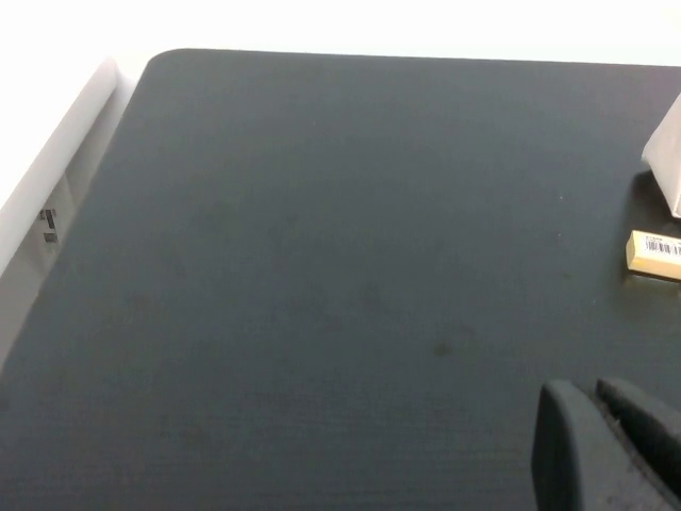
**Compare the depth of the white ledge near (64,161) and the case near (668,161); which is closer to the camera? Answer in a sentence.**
When the white ledge near (64,161) and the case near (668,161) are compared by distance to the camera, the closer is the case.

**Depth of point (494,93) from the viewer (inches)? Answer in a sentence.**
The depth of point (494,93) is 20.8 in.

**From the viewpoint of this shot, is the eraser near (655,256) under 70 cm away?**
yes

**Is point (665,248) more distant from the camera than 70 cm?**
no

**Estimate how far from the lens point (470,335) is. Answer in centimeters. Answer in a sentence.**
The depth of point (470,335) is 32.9 cm.

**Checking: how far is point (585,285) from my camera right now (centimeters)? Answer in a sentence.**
Along the camera's viewing axis, point (585,285) is 36.0 cm out.

